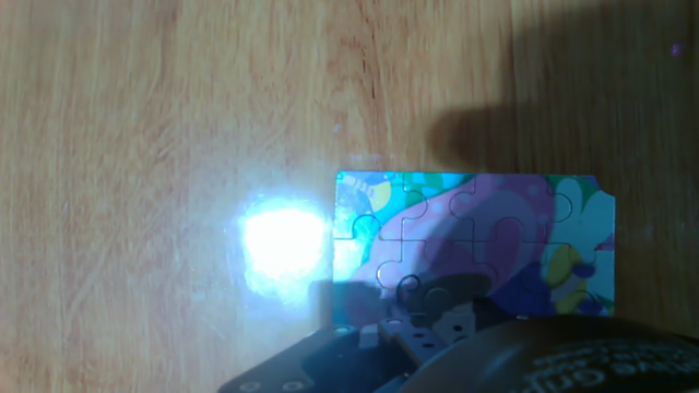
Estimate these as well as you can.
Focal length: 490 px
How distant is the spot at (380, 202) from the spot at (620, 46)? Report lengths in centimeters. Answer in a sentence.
The distance of the spot at (620, 46) from the spot at (380, 202) is about 13 centimeters.
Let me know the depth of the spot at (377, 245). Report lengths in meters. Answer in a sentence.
The range from the camera to the spot at (377, 245) is 0.21 meters.
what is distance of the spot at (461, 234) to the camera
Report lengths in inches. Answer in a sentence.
The camera is separated from the spot at (461, 234) by 8 inches.
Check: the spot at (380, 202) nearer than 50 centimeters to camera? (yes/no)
yes
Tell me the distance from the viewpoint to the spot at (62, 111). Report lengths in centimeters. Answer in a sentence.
Measured from the camera, the spot at (62, 111) is 22 centimeters away.
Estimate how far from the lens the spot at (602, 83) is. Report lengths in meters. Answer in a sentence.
The spot at (602, 83) sits 0.22 meters from the camera.
